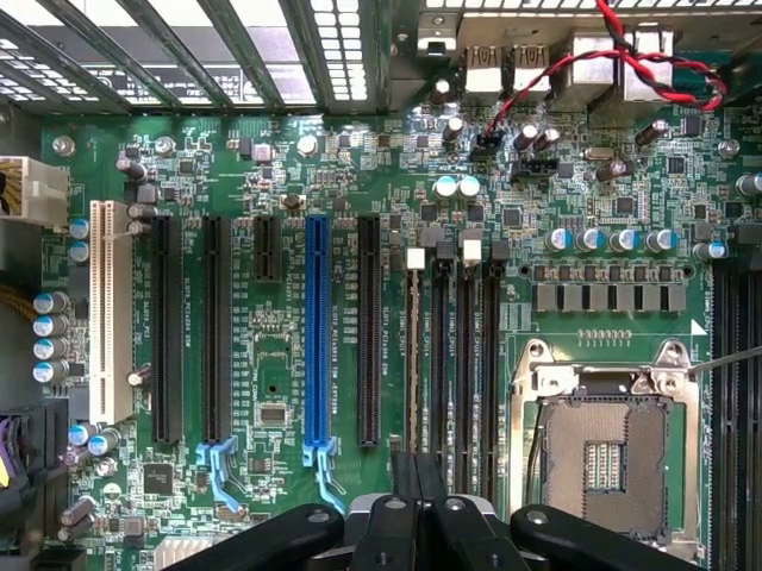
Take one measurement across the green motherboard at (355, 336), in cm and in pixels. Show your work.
True size: about 23.9 cm
Edges: (114, 339), (710, 334)
Size in pixels = sqrt((710 - 114)^2 + (339 - 334)^2) = 596 px
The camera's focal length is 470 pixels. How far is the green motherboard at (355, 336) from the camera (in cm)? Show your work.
Distance = focal length * true size / size in pixels = 470 * 23.9 / 596 = 18.8 cm
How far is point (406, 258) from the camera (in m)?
0.191
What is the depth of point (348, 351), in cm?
19.3
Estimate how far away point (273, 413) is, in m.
0.192
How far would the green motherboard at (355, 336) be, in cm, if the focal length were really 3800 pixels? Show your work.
Distance = focal length * true size / size in pixels = 3800 * 23.9 / 596 = 152.4 cm
